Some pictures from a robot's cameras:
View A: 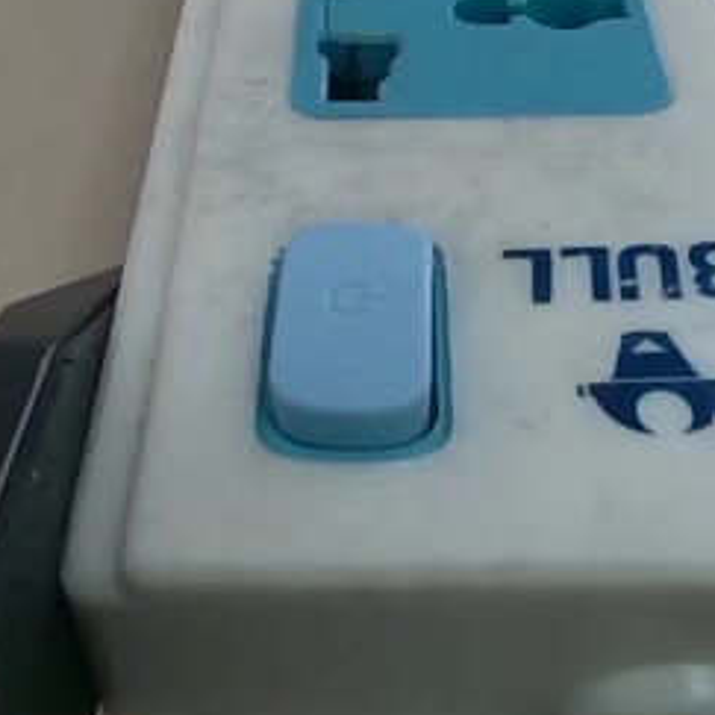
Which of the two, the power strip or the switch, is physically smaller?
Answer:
The switch
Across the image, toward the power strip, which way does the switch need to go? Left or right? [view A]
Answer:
Right
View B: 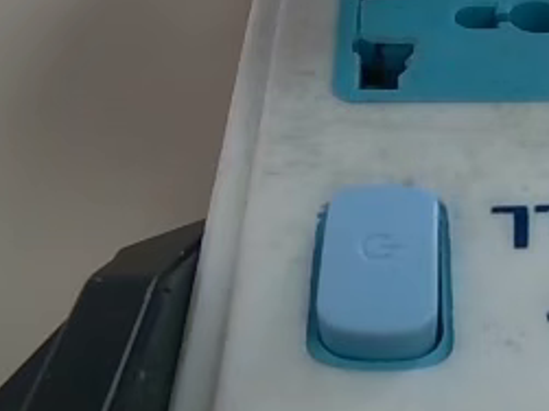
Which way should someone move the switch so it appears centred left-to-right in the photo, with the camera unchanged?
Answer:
Left
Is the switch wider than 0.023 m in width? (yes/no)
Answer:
No
